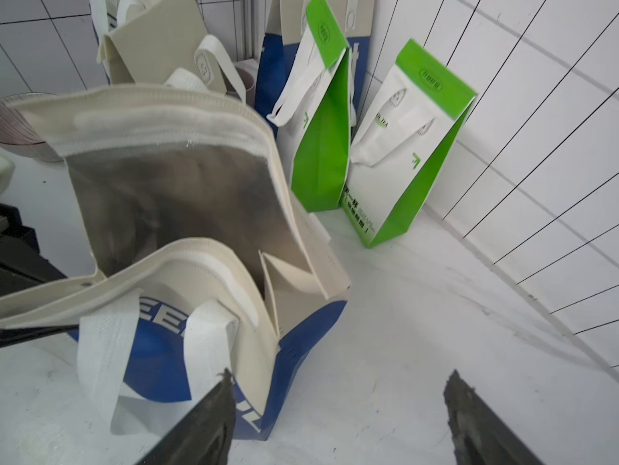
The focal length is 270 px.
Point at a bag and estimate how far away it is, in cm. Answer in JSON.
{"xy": [415, 114], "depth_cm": 33.2}
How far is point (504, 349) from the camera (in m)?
0.447
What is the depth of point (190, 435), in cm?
6.7
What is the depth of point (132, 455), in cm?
28.3
